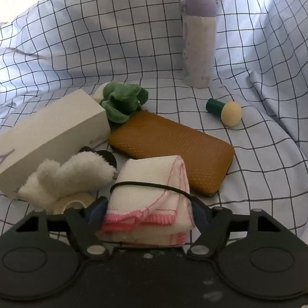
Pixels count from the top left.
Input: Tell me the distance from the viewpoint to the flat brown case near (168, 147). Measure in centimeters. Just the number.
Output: 20.7
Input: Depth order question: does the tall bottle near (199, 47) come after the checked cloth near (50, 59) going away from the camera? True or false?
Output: False
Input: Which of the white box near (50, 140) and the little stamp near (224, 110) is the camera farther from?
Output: little stamp
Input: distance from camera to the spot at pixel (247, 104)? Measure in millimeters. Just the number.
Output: 260
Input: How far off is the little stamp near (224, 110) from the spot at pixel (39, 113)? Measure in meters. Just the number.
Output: 0.276
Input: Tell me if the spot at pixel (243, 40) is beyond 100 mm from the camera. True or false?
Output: True
